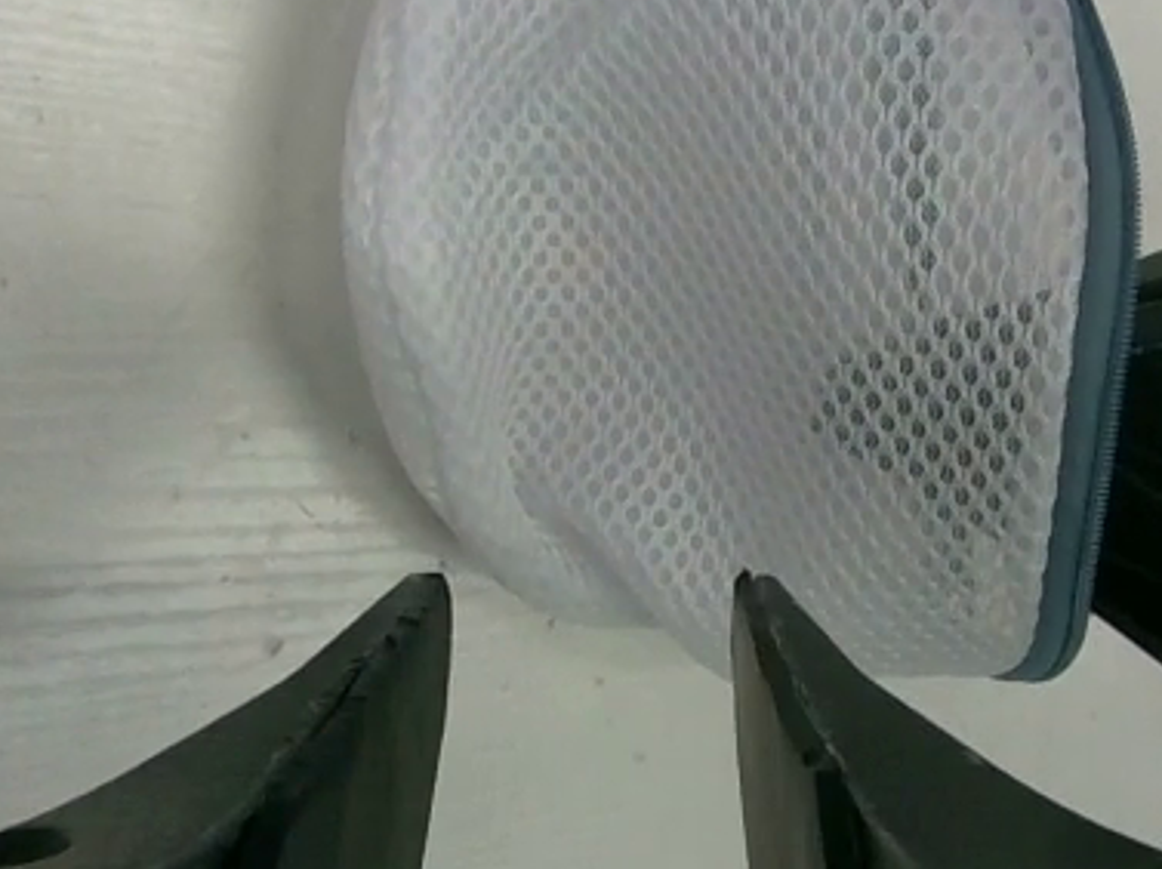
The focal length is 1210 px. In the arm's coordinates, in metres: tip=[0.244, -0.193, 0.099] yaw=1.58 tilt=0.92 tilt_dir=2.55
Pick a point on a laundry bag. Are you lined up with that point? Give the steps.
Laundry bag: pixel (716, 174)
Going straight down, the gripper lands at: (326, 480)
Error right in the picture ≈ 0.041 m
Error up in the picture ≈ 0.054 m
Picture right, in the arm's axes = (cos(yaw), sin(yaw)) = (cos(1.58), sin(1.58)) = (-0.009, 1.000)
Picture up, in the arm's axes = (-sin(yaw), cos(yaw)) = (-1.000, -0.009)
Move = error right × picture right + error up × picture up = 0.041 × (-0.009, 1.000) + 0.054 × (-1.000, -0.009) = (-0.054, 0.041) m
Goal = tip + move = (0.244, -0.193) + (-0.054, 0.041) = (0.190, -0.152) m
Length of the move = √((-0.054)² + 0.041²) = 0.068 m
Lined up (within 0.02 m)? 0.068 ≥ 0.02, so no
